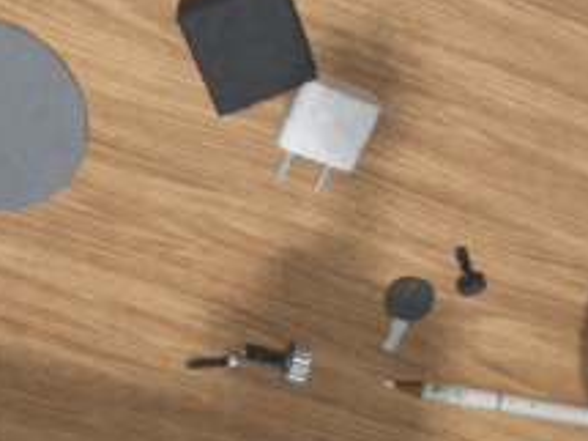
**Question:** Need depth of the block @ 247,36 from the camera.
A. 0.180 m
B. 0.522 m
C. 0.366 m
D. 0.257 m
**Answer:** C.

**Question:** Along the viewing direction, how far away is the charger @ 326,124?
A. 0.406 m
B. 1.490 m
C. 0.212 m
D. 0.778 m
**Answer:** A.

**Question:** How far is the bolt @ 283,360 from where the picture was taken?
A. 2.134 m
B. 1.001 m
C. 0.470 m
D. 0.220 m
**Answer:** C.

**Question:** Measure pixel 523,414 to the block @ 247,36, straight line.
A. 0.268 m
B. 0.440 m
**Answer:** A.

**Question:** If I'm looking through this camera, how far away is pixel 326,121?
A. 0.405 m
B. 0.801 m
**Answer:** A.

**Question:** Distance of pixel 523,414 from the lens?
A. 0.260 m
B. 0.502 m
**Answer:** B.

**Question:** What's the z-distance of pixel 6,141 from the camera?
A. 0.244 m
B. 0.723 m
C. 0.420 m
**Answer:** C.

